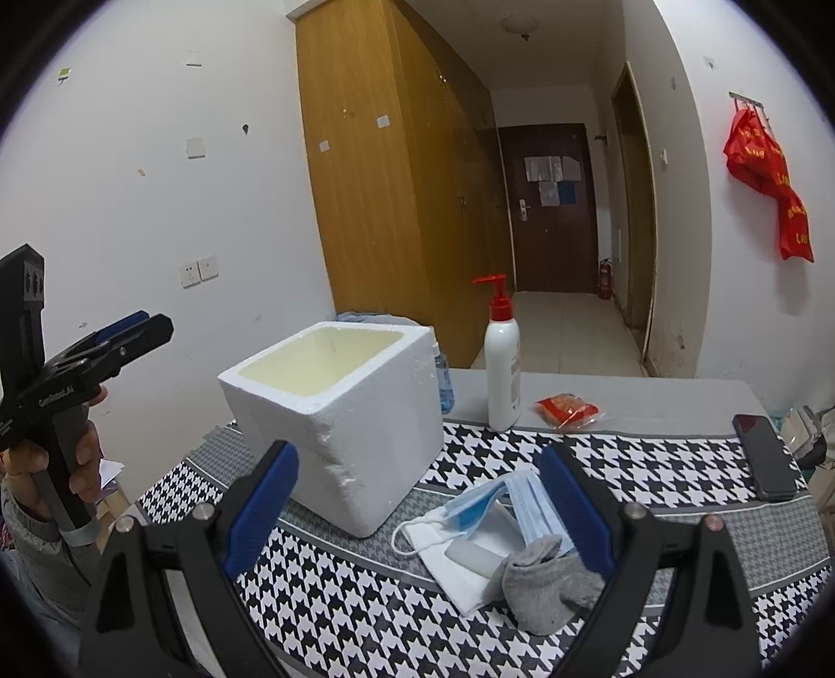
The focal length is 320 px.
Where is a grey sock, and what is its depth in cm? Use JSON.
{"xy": [547, 584], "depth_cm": 16.8}
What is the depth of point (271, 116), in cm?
112.7
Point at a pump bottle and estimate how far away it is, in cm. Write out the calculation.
Pixel: (502, 365)
Endpoints: (484, 354), (520, 350)
Span in the image = sqrt((520 - 484)^2 + (354 - 350)^2) = 36 px
Real span ≈ 4.4 cm
Distance from the camera = focal length * real span / span in the image = 320 * 4.4 / 36 = 39.1 cm
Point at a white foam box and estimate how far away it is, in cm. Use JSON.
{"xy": [365, 418], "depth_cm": 25.7}
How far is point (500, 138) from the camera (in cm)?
301.3
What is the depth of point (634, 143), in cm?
165.2
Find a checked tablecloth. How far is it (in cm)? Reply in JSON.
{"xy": [652, 470], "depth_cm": 27.6}
